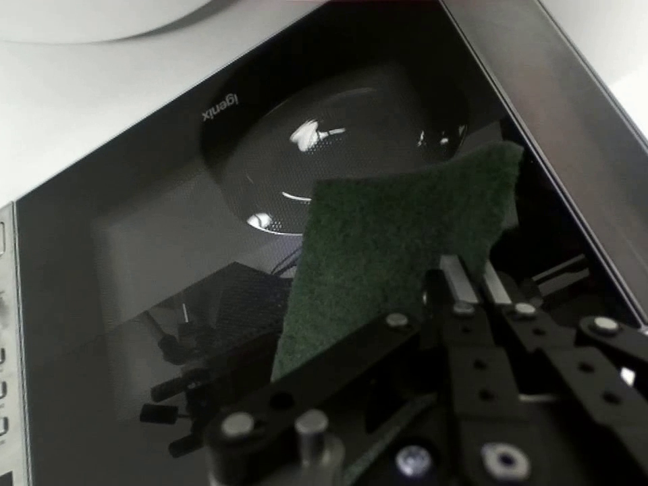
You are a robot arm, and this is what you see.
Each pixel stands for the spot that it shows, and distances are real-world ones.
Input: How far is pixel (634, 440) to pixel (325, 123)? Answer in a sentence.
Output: Going straight from pixel (634, 440) to pixel (325, 123) covers 22.6 cm.
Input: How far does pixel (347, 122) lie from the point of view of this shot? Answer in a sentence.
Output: In camera coordinates, pixel (347, 122) has a depth of 26.0 cm.
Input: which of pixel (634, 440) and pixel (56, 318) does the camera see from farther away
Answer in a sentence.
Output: Between pixel (634, 440) and pixel (56, 318), the more distant from the lens is pixel (56, 318).
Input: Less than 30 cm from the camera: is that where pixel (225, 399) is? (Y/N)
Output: Y
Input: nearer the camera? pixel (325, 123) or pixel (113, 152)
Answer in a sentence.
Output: The nearer to the camera, of pixel (325, 123) and pixel (113, 152), is pixel (325, 123).
